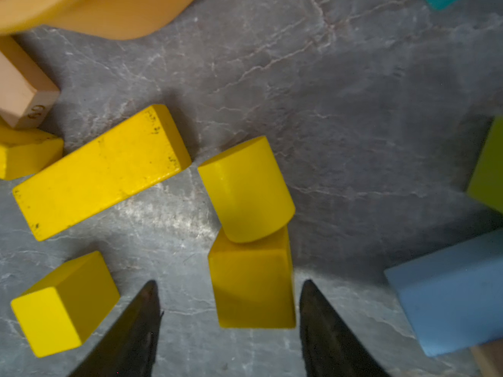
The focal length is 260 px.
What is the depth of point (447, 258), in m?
0.10
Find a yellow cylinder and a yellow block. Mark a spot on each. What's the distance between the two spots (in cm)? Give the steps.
Yellow cylinder: pixel (245, 189), depth ≈ 9.2 cm
Yellow block: pixel (251, 281), depth ≈ 9.5 cm
Offset in the image plane ≈ 3.2 cm
Depth offset = 9.5 - 9.2 = 0.3 cm
Total distance = sqrt(offset in the image plane^2 + depth offset^2) = sqrt(3.2^2 + 0.3^2) = 3.2 cm
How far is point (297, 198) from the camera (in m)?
0.12
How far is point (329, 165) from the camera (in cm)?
11.2
